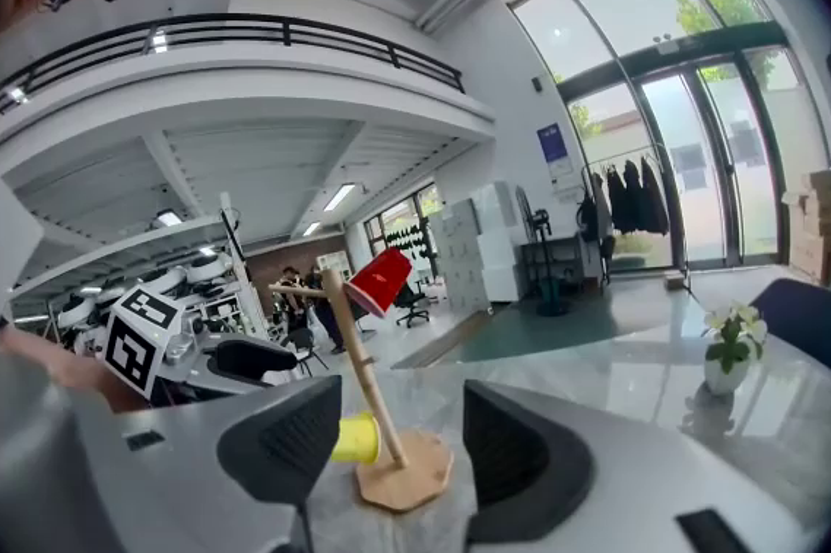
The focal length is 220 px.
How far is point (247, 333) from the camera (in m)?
1.308
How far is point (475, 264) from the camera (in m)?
3.293
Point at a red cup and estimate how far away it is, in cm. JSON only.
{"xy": [377, 283], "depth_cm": 26.1}
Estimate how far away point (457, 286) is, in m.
3.695
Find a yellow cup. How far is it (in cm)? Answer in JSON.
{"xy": [361, 439], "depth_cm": 23.8}
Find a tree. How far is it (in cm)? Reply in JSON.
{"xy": [587, 129], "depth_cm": 207.0}
